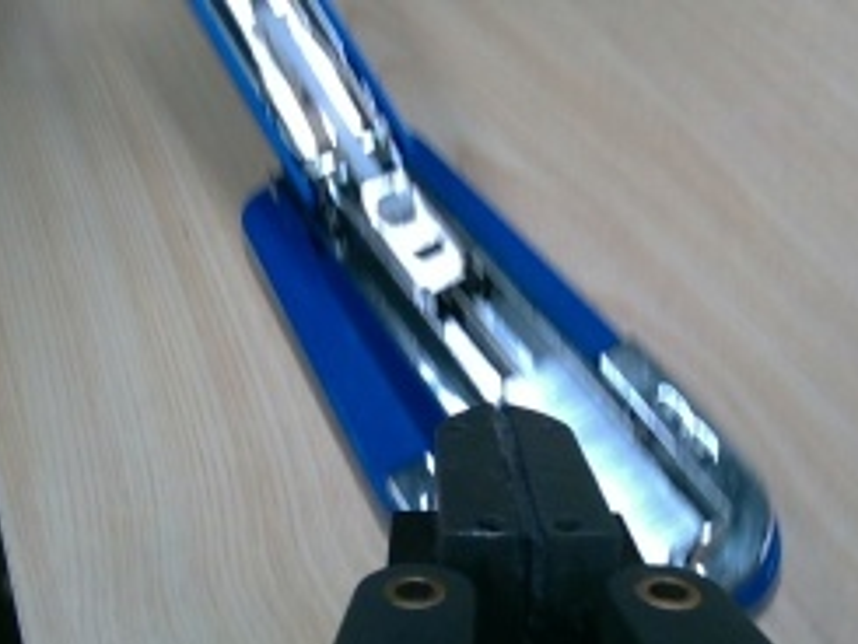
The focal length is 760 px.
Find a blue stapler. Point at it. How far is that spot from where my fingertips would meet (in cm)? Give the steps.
Where the fingertips would meet: at (492, 463), depth ≈ 11.2 cm
Blue stapler: at (443, 323), depth ≈ 14.0 cm
Ahead = object depth - fingertip depth = 14.0 - 11.2 = 2.8 cm
Right of the fingertips ≈ -0.7 cm
Down from the fingertips ≈ -2.4 cm
Total distance = sqrt(ahead^2 + right^2 + down^2) = sqrt(2.8^2 + (-0.7)^2 + (-2.4)^2) = 3.8 cm
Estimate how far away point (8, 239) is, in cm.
19.3
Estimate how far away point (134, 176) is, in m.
0.200
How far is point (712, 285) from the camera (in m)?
0.163
